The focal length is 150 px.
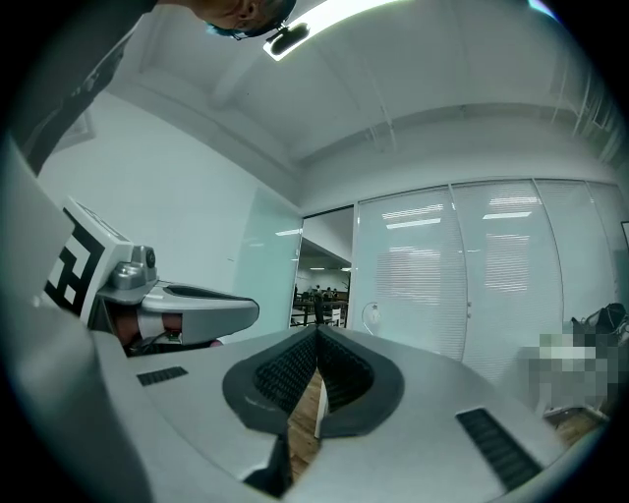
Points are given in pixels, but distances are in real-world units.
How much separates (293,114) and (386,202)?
1.714 m

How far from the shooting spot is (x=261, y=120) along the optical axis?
5.478 ft

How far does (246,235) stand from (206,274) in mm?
604

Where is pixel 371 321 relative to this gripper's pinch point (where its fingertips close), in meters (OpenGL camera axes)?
(0.568, -0.666, -1.237)

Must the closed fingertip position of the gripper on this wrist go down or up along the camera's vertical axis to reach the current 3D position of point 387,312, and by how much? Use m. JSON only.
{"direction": "down", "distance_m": 0.549}

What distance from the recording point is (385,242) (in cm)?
144.5

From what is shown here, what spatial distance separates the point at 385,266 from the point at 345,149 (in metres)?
1.866

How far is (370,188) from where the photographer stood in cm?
166.7

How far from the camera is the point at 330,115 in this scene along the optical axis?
1580mm

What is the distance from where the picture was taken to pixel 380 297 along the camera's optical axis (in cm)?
135.5

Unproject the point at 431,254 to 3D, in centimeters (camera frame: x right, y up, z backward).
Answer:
(103.8, -4.7, -112.9)

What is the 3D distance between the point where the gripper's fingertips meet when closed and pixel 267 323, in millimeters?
1974

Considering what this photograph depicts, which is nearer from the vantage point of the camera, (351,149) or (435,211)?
(435,211)

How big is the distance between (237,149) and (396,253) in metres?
2.327

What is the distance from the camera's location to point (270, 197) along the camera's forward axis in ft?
6.152

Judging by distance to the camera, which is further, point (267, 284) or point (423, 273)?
point (267, 284)

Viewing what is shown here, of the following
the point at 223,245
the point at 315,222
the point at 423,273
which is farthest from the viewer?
the point at 315,222

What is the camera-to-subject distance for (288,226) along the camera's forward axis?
209.3cm

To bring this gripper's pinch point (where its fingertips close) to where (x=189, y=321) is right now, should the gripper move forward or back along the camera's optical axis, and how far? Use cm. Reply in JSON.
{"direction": "back", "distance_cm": 2.4}

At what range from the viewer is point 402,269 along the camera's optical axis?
1.279 m

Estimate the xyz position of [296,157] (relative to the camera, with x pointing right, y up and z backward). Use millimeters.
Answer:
(-340, 1621, -2358)

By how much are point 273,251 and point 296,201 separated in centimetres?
99.6

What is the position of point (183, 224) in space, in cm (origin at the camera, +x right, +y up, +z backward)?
(-125.2, 23.9, -112.2)

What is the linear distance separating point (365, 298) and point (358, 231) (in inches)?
29.49

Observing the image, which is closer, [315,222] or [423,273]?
[423,273]

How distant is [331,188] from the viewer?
205.1 cm

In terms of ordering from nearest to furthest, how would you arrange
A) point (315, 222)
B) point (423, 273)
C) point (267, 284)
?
1. point (423, 273)
2. point (267, 284)
3. point (315, 222)
